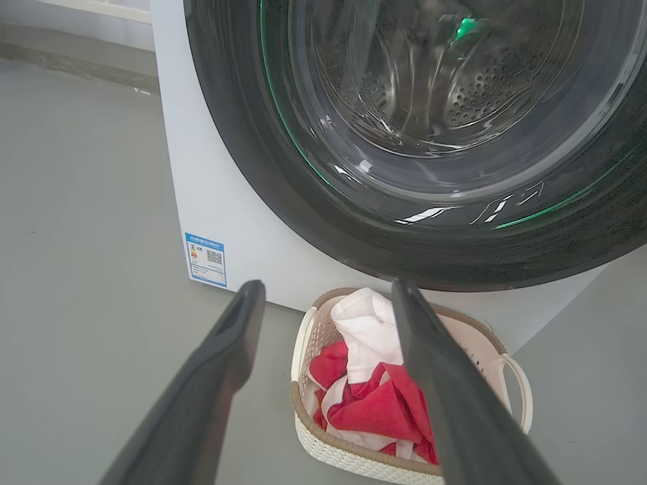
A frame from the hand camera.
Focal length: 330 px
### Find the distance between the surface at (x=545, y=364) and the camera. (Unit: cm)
It's 62.2 cm away.

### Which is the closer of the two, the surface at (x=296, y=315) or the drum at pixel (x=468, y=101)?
It looks like the drum at pixel (x=468, y=101) is nearer.

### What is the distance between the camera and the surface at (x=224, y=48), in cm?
About 30.7 cm.

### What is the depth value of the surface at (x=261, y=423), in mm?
Somewhere near 471 mm.

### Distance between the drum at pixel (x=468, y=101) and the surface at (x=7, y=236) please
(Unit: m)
About 0.842 m.

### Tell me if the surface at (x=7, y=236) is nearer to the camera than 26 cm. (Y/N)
N.

